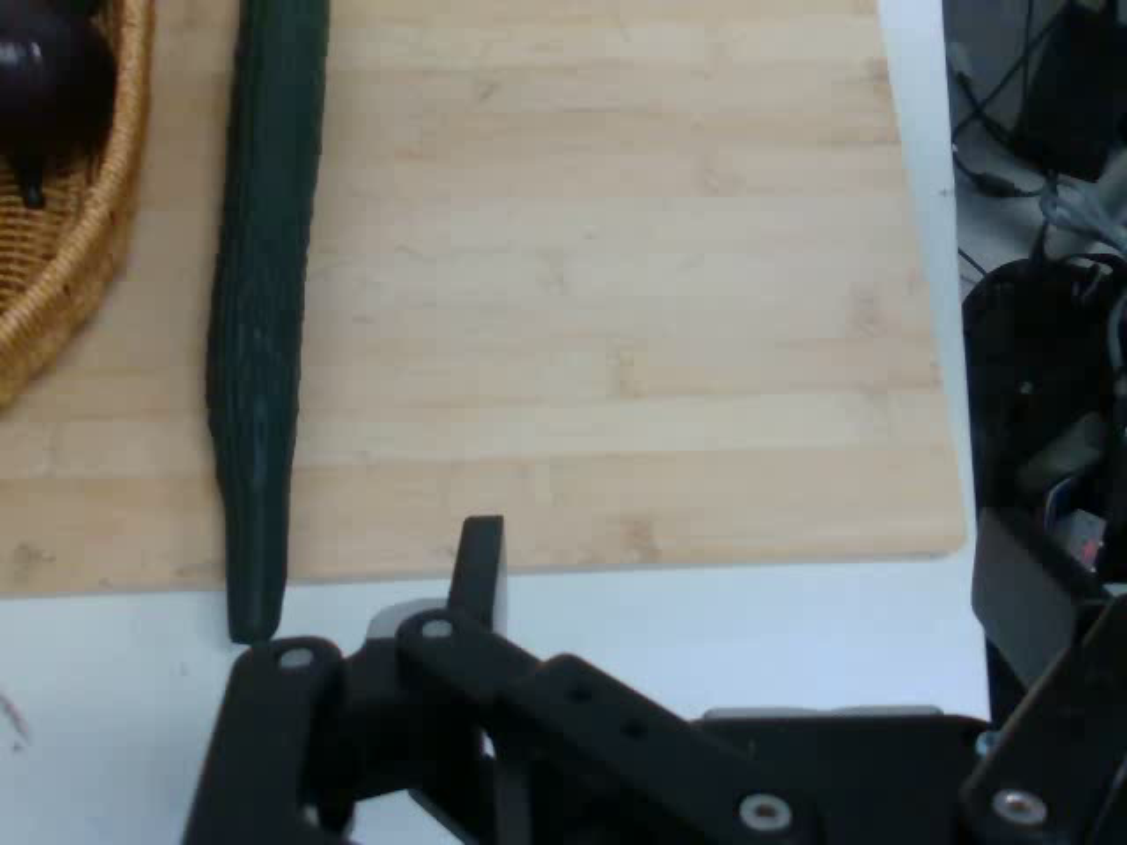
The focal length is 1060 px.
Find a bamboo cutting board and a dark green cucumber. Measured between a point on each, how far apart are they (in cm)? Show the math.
Bamboo cutting board: pixel (617, 294), depth: about 45.5 cm
Dark green cucumber: pixel (284, 34), depth: about 46.0 cm
Difference across the image: about 18.1 cm
Depth difference = 46.0 - 45.5 = 0.5 cm
Distance = sqrt(difference across the image^2 + depth difference^2) = sqrt(18.1^2 + 0.5^2) = 18.1 cm
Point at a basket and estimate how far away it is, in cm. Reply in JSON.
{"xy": [80, 236], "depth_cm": 37.9}
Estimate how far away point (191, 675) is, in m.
0.388
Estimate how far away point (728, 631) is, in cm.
40.2
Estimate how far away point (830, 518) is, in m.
0.421
